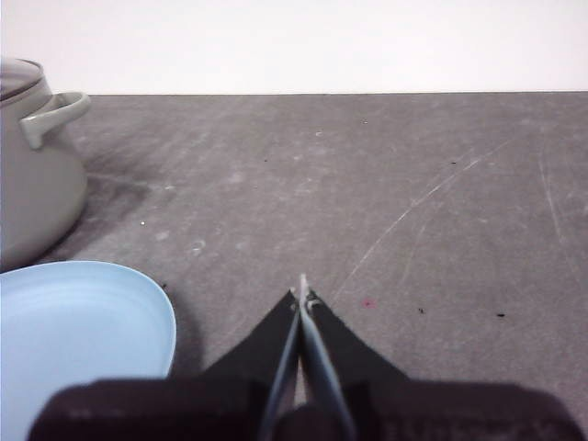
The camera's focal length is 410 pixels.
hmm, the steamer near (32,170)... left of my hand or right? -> left
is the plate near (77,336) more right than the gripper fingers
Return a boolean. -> false
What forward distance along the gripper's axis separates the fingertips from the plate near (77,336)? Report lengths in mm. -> approximately 118 mm
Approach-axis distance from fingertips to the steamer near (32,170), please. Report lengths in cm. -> approximately 20.4 cm
